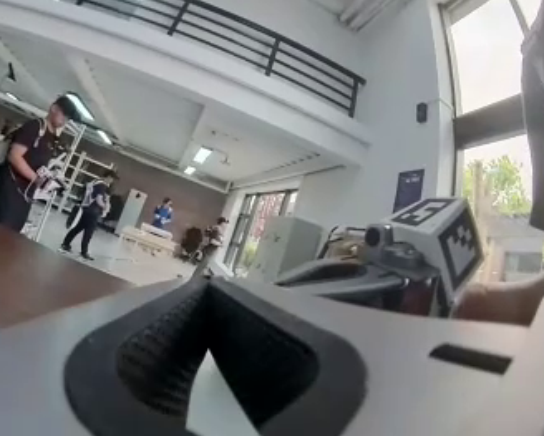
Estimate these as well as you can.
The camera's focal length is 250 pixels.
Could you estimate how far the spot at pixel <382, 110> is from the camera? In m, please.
2.891m
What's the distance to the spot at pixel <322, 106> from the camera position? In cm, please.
269.6cm
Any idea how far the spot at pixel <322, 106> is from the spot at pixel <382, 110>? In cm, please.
81.0cm
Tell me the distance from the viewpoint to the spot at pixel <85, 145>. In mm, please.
4187mm
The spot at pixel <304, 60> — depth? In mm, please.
2929mm
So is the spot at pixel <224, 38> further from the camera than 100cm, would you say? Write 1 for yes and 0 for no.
1
